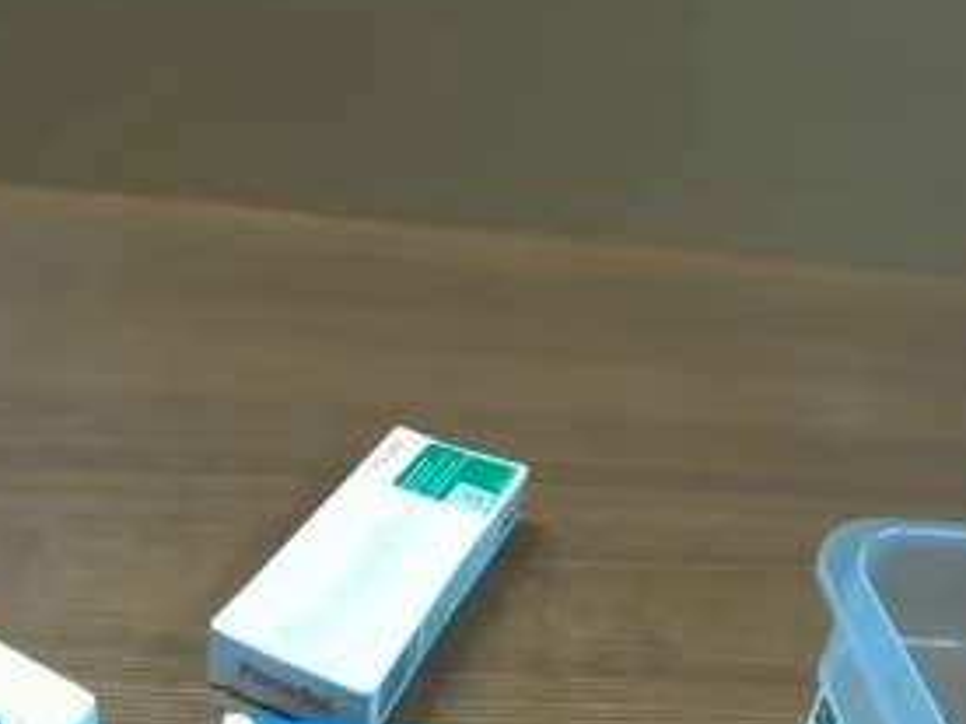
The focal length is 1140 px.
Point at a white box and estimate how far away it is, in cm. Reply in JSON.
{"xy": [323, 638], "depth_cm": 30.5}
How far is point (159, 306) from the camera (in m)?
0.50
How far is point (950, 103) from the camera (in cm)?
60.0
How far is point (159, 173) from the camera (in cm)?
59.7
